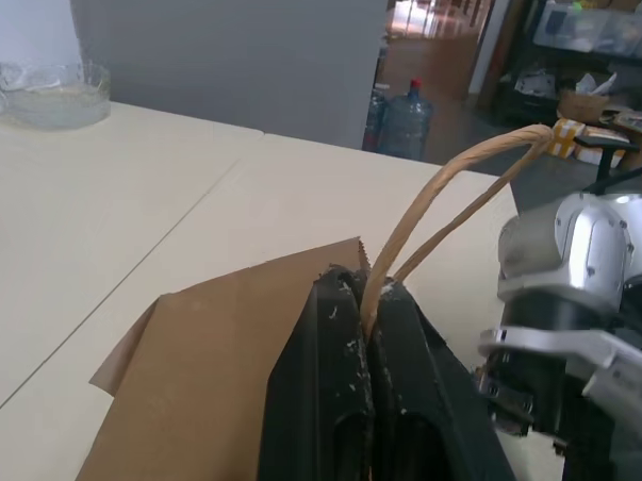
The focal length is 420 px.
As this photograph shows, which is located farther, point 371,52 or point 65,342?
point 371,52

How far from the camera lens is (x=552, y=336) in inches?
7.82

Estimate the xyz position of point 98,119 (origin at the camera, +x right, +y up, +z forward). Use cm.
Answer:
(-35.8, 19.5, 67.2)

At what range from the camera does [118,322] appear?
34.2cm

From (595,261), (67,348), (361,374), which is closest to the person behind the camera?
(361,374)

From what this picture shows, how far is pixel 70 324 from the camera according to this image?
33.5cm

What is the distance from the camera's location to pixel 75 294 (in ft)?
1.19

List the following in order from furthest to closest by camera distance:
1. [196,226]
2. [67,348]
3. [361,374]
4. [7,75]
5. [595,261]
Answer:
[7,75], [196,226], [67,348], [595,261], [361,374]

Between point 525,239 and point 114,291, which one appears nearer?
point 525,239

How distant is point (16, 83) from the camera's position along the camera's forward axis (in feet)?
2.17

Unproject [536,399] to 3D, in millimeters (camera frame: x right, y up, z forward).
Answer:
(101, -75, 195)

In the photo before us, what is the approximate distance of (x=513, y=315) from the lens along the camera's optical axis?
22.4 centimetres

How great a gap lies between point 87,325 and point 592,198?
369 millimetres

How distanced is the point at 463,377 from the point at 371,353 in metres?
0.01

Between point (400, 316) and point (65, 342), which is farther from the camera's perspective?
point (65, 342)

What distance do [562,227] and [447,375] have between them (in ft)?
0.65

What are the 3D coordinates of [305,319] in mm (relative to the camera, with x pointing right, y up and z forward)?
(-3, -14, 74)

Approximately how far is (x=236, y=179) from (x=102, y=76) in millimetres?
375

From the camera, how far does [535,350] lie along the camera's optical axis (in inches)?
7.86

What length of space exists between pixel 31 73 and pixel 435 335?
0.85 metres

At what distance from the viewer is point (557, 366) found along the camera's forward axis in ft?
0.64

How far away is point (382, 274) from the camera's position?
7.8cm

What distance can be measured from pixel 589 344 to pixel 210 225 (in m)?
0.38
